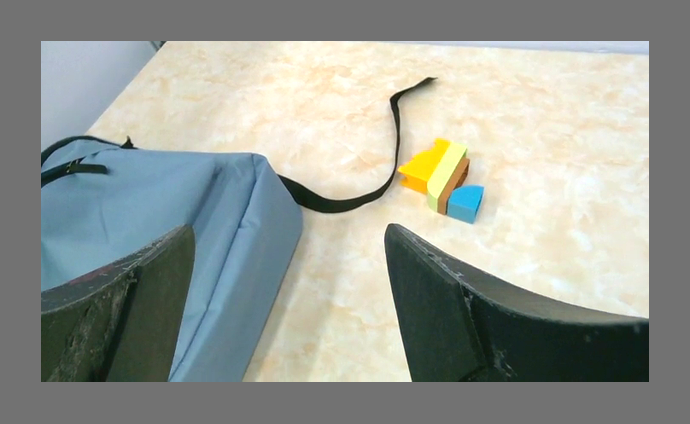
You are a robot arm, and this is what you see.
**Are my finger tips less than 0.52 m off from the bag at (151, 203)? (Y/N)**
Y

